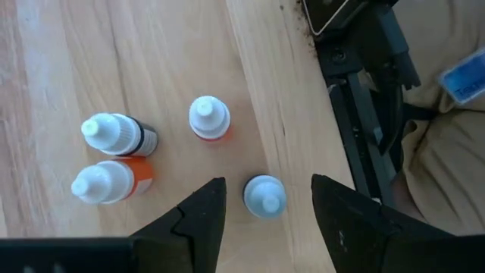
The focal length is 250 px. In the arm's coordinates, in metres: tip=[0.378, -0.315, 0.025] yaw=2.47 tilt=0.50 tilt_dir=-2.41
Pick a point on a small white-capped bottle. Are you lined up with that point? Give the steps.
Small white-capped bottle: pixel (122, 136)
Where the gripper would land: (267, 181)
Offset right in the picture ~ -0.060 m
Offset up in the picture ~ 0.018 m
Picture right, in the arm's axes = (cos(yaw), sin(yaw)) = (cos(2.47), sin(2.47)) = (-0.783, 0.622)
Picture up, in the arm's axes = (-sin(yaw), cos(yaw)) = (-0.622, -0.783)
Move = offset right * picture right + offset up * picture up = -0.060 * (-0.783, 0.622) + 0.018 * (-0.622, -0.783) = (0.036, -0.051) m
Goal = tip + move = (0.378, -0.315) + (0.036, -0.051) = (0.414, -0.366) m
Length of the move = sqrt(0.036**2 + (-0.051)**2) = 0.062 m
Lined up (within 0.02 m)? 0.062 >= 0.02, so no
